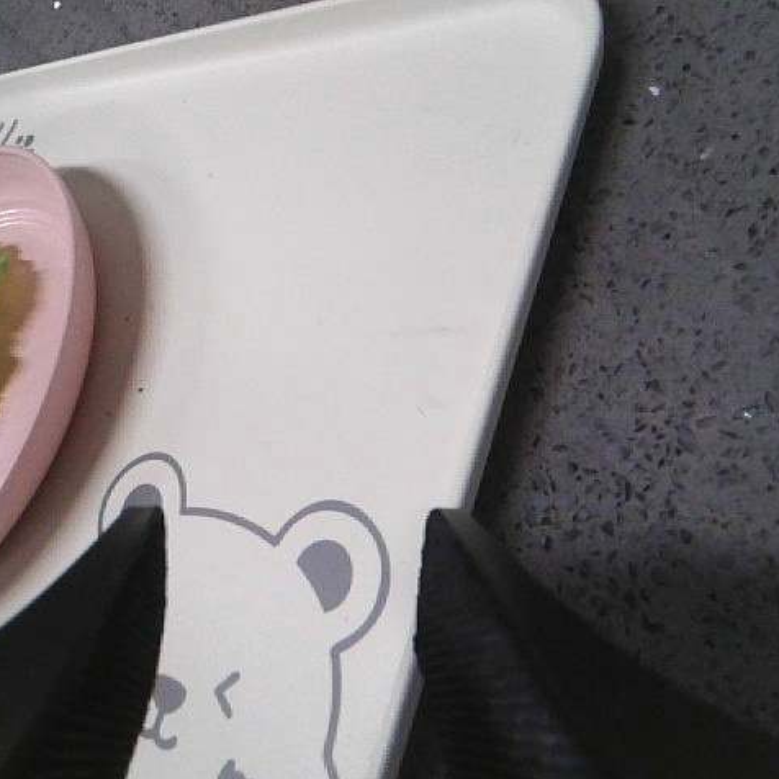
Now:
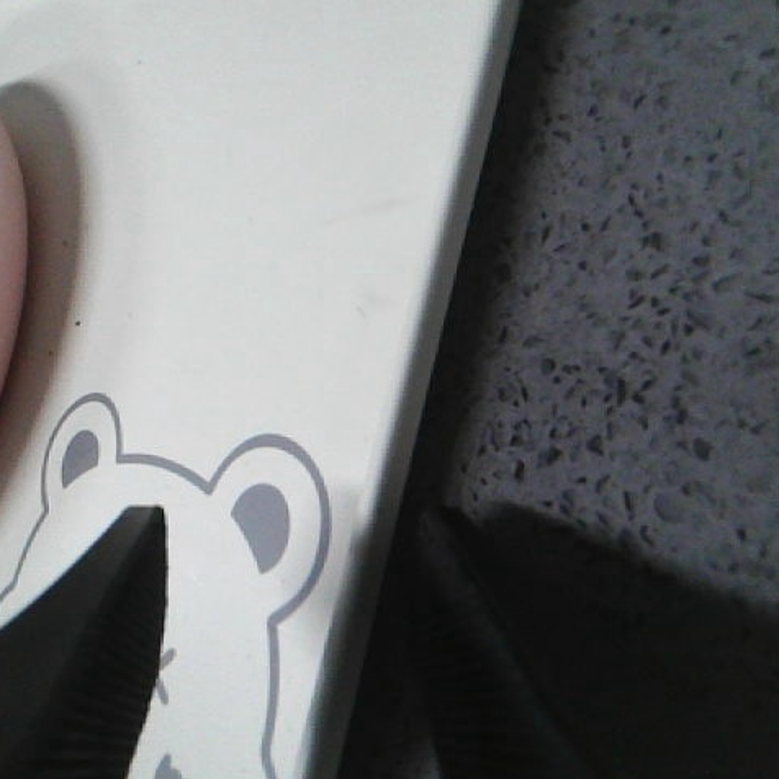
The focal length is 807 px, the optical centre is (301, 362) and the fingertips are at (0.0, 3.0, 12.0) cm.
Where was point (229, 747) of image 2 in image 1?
[292, 753]
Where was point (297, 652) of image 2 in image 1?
[358, 675]
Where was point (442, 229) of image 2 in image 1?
[501, 359]
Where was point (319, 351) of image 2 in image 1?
[384, 438]
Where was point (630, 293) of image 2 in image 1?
[636, 421]
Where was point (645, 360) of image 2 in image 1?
[646, 470]
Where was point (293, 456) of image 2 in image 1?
[357, 520]
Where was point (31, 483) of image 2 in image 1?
[87, 527]
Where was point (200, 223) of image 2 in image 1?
[270, 319]
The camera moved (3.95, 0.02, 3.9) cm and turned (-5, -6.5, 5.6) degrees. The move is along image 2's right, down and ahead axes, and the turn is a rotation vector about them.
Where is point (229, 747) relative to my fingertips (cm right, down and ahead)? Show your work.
Same point in image 1: (292, 753)
Lens distortion: small
With the camera's turn undone = (292, 753) rotated by (5, 6.5, -5.6) degrees = (416, 667)
Parallax in x = 416 - 229 = 187 px
Pixels from centre = 416 - 301 = 115 px
Depth = (focal length * move right - pixels from centre * move ahead) / parallax = (807 * 3.95 - 115 * 3.9) / 187 = (3187.65 - 448.5) / 187 = 2739.15 / 187 = 14.6 cm
Right of the camera = (x - centre x) * depth / focal length = (229 - 301) * 14.6 / 807 = -1.3 cm
Down from the camera = (y - centre y) * depth / focal length = (747 - 362) * 14.6 / 807 = 7.0 cm
Offset = (right, down, depth) - fingertips = (-1.3, 7.0, 14.6) - (0.0, 3.0, 12.0) = (-1.3, 4.0, 2.6) cm
Between the fingers? no
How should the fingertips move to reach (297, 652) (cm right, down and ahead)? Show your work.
Same point in image 1: (358, 675)
Lens distortion: small
With the camera's turn undone = (358, 675) rotated by (5, 6.5, -5.6) degrees = (475, 590)
Parallax in x = 475 - 297 = 178 px
Pixels from centre = 475 - 301 = 174 px
Depth = (focal length * move right - pixels from centre * move ahead) / parallax = (807 * 3.95 - 174 * 3.9) / 178 = (3187.65 - 678.6) / 178 = 2509.05 / 178 = 14.1 cm
Right of the camera = (x - centre x) * depth / focal length = (297 - 301) * 14.1 / 807 = -0.1 cm
Down from the camera = (y - centre y) * depth / focal length = (652 - 362) * 14.1 / 807 = 5.1 cm
Offset = (right, down, depth) - fingertips = (-0.1, 5.1, 14.1) - (0.0, 3.0, 12.0) = (-0.1, 2.1, 2.1) cm
Between the fingers? no
